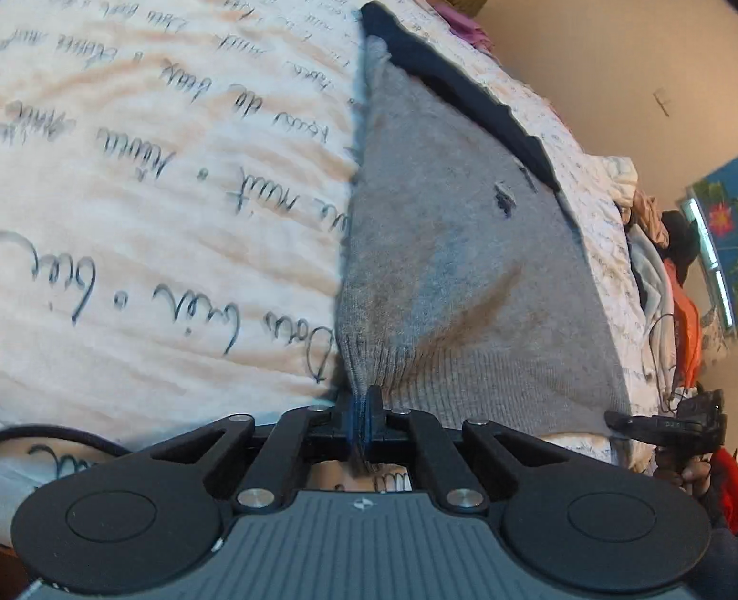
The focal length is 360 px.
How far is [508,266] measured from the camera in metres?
0.274

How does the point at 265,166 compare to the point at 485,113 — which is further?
the point at 485,113

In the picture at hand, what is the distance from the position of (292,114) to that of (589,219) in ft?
2.249

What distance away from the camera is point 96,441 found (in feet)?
0.273

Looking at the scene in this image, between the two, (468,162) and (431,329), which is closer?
(431,329)

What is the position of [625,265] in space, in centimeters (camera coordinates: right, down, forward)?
(61.9, -8.9, 69.2)

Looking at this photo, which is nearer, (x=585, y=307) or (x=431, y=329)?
(x=431, y=329)

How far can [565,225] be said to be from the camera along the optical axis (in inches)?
18.75

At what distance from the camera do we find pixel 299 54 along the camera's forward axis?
22.8 cm

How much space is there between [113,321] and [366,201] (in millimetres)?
147

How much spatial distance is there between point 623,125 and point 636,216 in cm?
112.9

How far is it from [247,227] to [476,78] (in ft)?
1.996

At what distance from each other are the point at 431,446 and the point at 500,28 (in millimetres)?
2529

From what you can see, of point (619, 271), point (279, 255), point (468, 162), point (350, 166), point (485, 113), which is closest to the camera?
point (279, 255)

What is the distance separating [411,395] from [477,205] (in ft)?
0.635

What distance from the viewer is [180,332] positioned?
11.6 centimetres

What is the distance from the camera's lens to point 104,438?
3.38 inches

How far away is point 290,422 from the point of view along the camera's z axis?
0.091 meters

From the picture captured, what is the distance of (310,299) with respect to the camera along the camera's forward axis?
0.157 meters

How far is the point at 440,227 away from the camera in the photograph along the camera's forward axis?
23.4 centimetres

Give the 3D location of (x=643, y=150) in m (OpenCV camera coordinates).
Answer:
(1.694, -0.934, 1.553)

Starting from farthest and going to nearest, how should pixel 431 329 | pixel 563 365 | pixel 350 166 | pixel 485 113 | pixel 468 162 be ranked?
pixel 485 113 > pixel 468 162 > pixel 563 365 > pixel 350 166 > pixel 431 329

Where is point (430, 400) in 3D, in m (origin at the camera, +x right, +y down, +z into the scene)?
(0.030, 0.049, 0.167)
